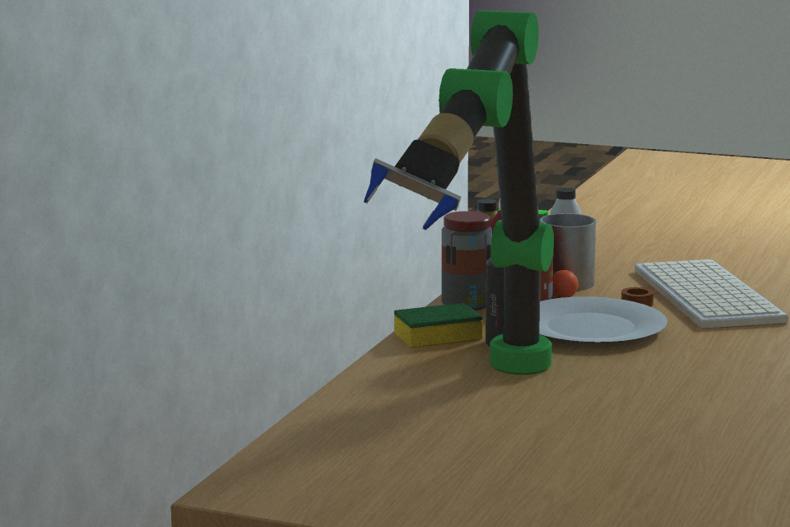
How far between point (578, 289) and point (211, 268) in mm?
567

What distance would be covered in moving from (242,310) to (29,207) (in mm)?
662

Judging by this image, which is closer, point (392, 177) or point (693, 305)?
point (392, 177)

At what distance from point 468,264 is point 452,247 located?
0.035 metres

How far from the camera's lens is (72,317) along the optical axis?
2323 mm

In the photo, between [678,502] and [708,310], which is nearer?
[678,502]

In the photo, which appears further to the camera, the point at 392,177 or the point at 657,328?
the point at 657,328

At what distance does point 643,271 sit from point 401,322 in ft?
1.580

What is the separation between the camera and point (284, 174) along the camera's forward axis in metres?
2.910

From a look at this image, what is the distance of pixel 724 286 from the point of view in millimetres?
2598

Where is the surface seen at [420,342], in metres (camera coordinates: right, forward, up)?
(0.034, 2.376, -0.108)

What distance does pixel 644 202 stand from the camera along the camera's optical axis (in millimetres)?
3177

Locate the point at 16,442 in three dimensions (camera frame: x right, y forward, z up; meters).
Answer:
(-0.486, 2.227, -0.230)

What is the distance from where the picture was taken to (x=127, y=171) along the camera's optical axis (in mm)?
2422

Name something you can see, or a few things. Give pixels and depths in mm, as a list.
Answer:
- mug (573,245): 2615 mm

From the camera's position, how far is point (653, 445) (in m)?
2.028

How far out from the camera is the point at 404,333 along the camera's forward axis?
2392mm

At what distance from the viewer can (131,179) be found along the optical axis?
243.5cm
